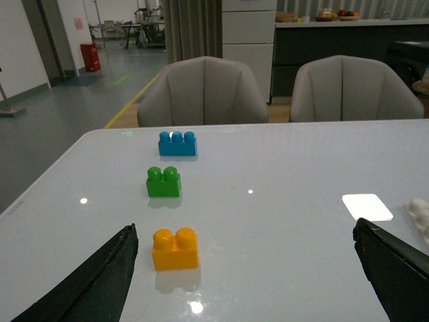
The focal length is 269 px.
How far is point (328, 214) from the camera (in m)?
0.485
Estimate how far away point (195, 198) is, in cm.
54.8
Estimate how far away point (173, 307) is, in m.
0.342
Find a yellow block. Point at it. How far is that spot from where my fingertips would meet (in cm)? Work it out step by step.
Where the fingertips would meet: pixel (237, 221), depth ≈ 10.2 cm
Yellow block: pixel (176, 247), depth ≈ 37.5 cm
Forward = object depth - fingertip depth = 37.5 - 10.2 = 27.3 cm
Right of the fingertips ≈ -6.3 cm
Down from the fingertips ≈ 9.5 cm
Total distance = √(forward² + right² + down²) = √(27.3² + (-6.3)² + 9.5²) = 29.6 cm
